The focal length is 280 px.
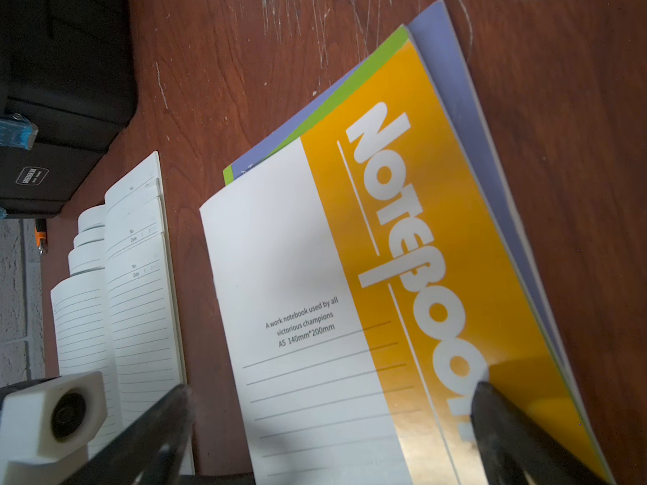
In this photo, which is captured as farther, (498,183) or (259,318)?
(259,318)

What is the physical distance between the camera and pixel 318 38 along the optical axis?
149 millimetres

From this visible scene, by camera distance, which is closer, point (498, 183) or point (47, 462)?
point (498, 183)

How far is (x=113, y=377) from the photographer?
329mm

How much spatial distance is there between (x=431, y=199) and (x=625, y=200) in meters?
0.055

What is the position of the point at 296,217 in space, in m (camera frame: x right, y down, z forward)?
(-0.014, -0.012, 0.150)

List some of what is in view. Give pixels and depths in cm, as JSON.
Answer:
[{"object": "notebook", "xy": [315, 254], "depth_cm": 14.2}]

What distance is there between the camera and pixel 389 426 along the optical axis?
0.383 ft

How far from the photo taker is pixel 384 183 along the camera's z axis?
0.120m

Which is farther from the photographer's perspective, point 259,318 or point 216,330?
point 216,330

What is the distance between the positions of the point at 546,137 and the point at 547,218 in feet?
0.082

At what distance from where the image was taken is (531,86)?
0.300ft

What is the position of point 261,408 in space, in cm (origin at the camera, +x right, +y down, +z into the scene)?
(-3.5, 8.7, 16.1)

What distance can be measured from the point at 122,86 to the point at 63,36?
1.96 inches

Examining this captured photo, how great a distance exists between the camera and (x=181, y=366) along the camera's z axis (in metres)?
0.241

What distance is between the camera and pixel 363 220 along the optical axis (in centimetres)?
12.6

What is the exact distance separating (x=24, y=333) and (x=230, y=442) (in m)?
0.734

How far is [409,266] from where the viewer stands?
0.113 meters
